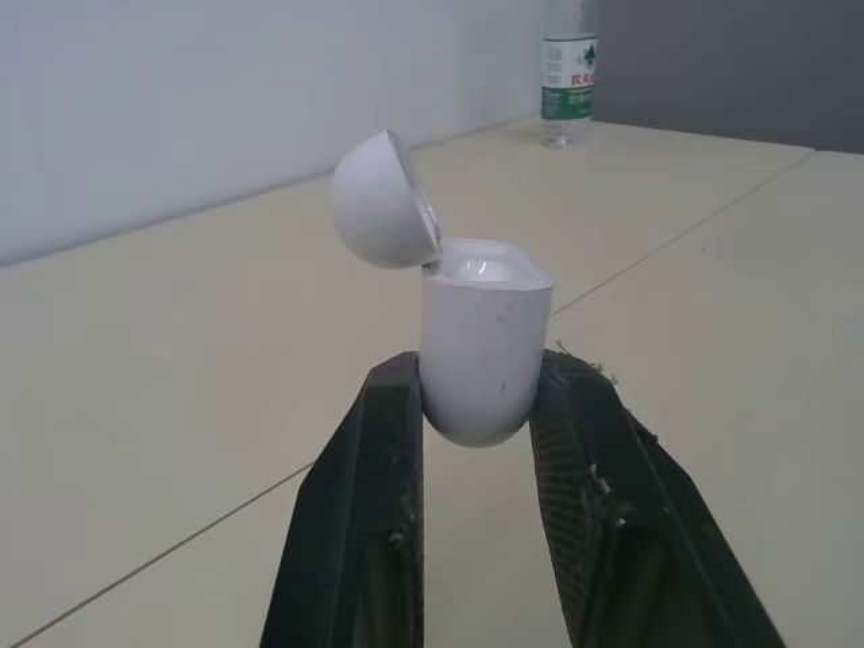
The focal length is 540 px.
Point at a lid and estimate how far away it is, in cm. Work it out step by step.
Position in the image: (385, 222)
Edge pixels: (356, 147), (402, 267)
Size in the image = √((402 − 356)² + (267 − 147)²) = 129 px
True size ≈ 1.9 cm
Depth = focal length × true size / size in the image = 540 × 1.9 / 129 = 8.0 cm
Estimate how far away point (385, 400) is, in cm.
7.5
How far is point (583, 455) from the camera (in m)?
0.066
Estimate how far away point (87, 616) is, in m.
0.192
